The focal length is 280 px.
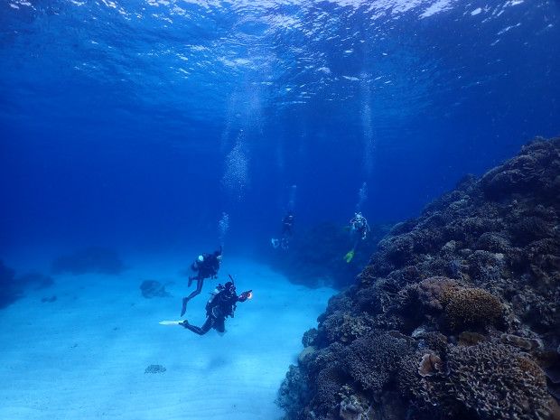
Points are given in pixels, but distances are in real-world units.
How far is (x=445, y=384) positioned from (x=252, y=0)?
659 inches

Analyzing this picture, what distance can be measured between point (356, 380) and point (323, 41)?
18303 millimetres

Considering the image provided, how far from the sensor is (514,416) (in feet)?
9.20

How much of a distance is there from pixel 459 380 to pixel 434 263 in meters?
3.73

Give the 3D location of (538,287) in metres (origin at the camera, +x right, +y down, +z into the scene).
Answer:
(4.54, 1.36, 4.90)

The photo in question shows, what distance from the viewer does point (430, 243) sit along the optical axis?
8.05 m

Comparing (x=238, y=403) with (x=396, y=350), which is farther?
(x=238, y=403)

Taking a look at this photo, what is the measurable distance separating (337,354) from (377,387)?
209 cm

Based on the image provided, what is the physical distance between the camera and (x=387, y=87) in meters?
24.6

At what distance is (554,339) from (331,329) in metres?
5.33

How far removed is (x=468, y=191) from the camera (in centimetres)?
1064

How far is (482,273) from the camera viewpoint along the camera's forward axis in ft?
18.4

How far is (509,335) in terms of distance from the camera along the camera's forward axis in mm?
3861

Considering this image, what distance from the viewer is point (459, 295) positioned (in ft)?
14.6

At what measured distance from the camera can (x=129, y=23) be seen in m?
16.1

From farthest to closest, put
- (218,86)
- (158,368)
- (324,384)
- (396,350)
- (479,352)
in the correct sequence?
(218,86), (158,368), (324,384), (396,350), (479,352)

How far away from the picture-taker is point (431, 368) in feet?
12.7

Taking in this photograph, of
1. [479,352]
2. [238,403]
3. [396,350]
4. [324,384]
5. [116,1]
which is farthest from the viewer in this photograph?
[116,1]

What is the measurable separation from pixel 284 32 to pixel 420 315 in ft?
55.3

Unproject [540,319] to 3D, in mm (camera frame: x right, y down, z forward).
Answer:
(4028, 1689, 4312)

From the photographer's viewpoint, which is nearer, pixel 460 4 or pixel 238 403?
pixel 238 403

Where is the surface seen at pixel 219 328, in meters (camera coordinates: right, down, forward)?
(-2.25, 4.43, 10.45)

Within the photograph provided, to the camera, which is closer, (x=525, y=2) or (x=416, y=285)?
(x=416, y=285)
